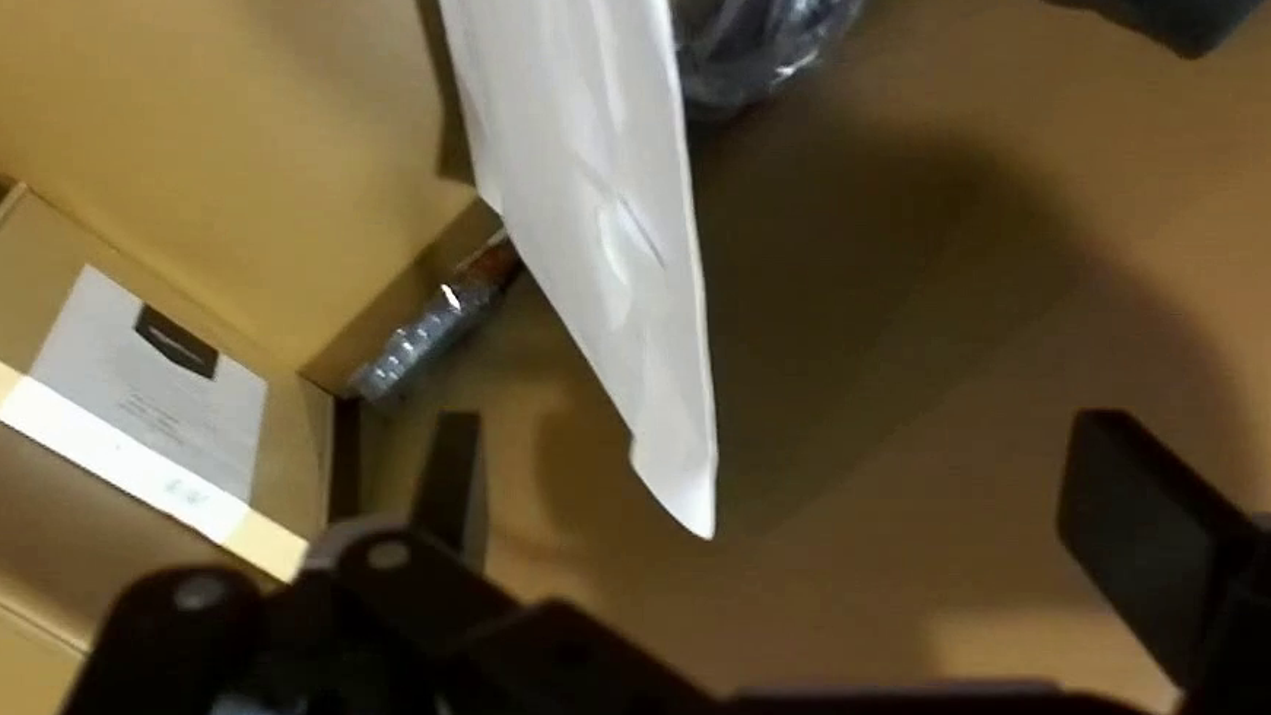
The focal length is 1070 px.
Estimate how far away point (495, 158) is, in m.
0.56
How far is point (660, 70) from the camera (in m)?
0.30
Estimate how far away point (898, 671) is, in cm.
38.2
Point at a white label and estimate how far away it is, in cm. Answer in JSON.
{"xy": [130, 400], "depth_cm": 56.3}
